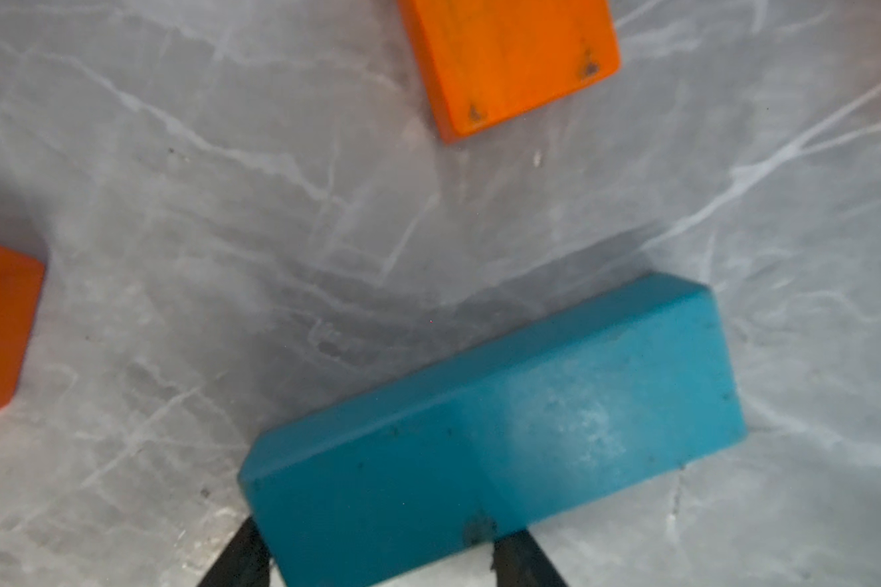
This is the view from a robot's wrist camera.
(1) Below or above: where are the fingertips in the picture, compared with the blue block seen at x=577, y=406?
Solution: below
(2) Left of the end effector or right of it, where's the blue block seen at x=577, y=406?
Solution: right
